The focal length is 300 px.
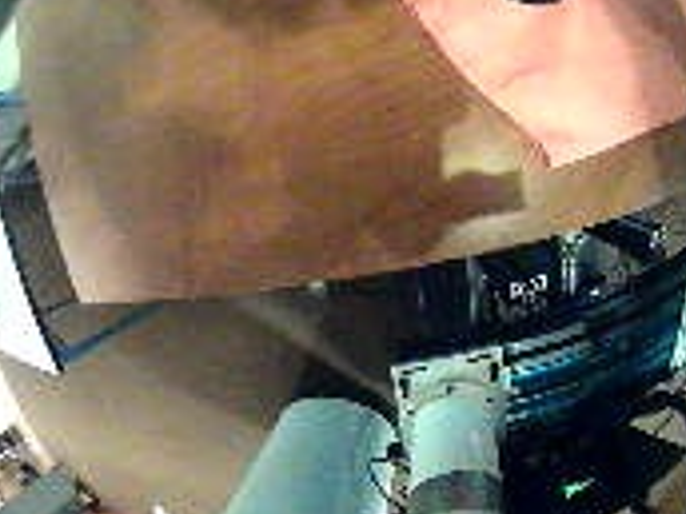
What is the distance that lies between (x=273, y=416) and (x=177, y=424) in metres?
0.778

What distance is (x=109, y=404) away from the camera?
1.745 meters

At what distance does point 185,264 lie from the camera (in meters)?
0.307

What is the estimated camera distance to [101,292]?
0.350 m

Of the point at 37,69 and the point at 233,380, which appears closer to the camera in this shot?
the point at 37,69

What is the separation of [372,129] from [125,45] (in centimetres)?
29.8

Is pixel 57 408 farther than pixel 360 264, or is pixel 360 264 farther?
pixel 57 408

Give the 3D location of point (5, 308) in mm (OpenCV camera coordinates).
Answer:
(-945, 193, 498)

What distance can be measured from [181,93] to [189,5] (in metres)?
0.097

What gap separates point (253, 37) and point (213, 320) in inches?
49.98

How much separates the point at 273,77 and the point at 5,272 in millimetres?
839

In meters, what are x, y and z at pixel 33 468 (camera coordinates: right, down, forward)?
(-6.211, 5.262, 3.436)

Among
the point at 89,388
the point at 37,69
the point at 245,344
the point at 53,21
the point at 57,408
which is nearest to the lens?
the point at 53,21

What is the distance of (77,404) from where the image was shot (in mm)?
1933

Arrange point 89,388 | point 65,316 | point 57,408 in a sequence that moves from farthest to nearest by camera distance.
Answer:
point 57,408 > point 89,388 > point 65,316

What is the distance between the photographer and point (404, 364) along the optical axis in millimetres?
355

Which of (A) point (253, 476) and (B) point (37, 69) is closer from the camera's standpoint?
(B) point (37, 69)

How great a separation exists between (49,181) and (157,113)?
265mm

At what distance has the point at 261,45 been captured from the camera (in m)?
0.222

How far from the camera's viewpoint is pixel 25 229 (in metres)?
1.330

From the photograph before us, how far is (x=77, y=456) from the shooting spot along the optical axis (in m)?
2.485

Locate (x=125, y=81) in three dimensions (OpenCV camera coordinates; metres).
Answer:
(-0.235, -0.205, 0.243)

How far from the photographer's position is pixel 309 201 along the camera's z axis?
0.866 ft
